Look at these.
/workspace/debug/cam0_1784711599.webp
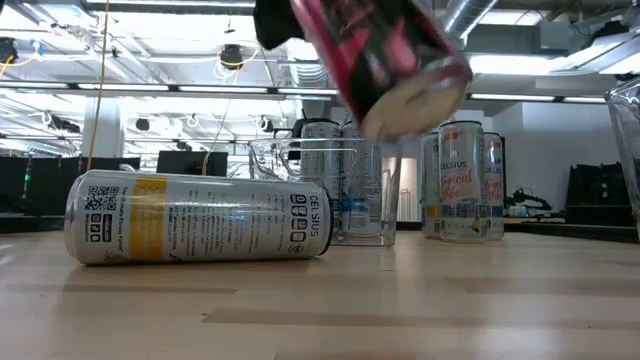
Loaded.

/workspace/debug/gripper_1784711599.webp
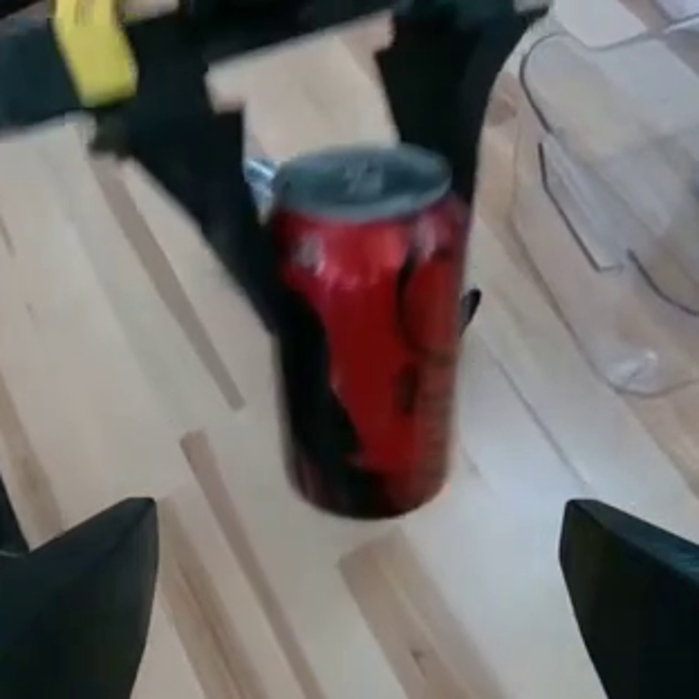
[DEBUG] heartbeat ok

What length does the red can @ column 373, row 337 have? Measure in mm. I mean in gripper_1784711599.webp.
128 millimeters

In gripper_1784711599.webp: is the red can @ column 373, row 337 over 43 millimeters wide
Yes

